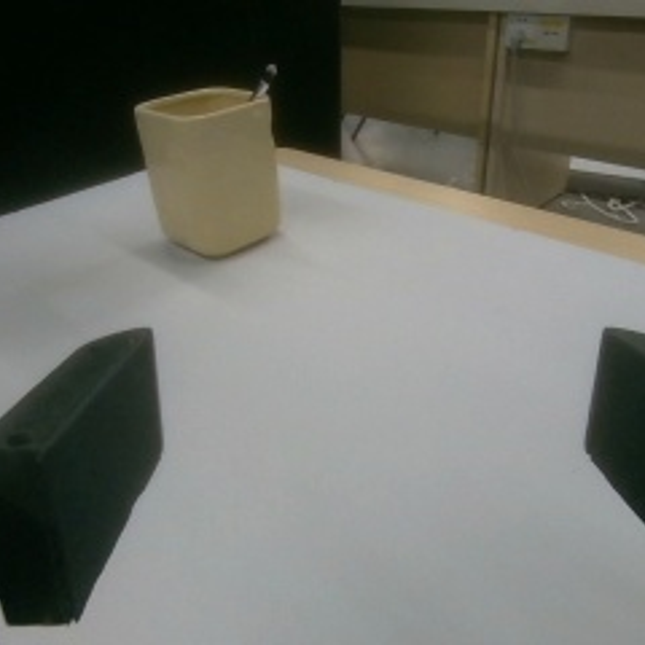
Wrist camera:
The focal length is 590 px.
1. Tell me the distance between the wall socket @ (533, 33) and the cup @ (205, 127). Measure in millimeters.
roughly 1358 mm
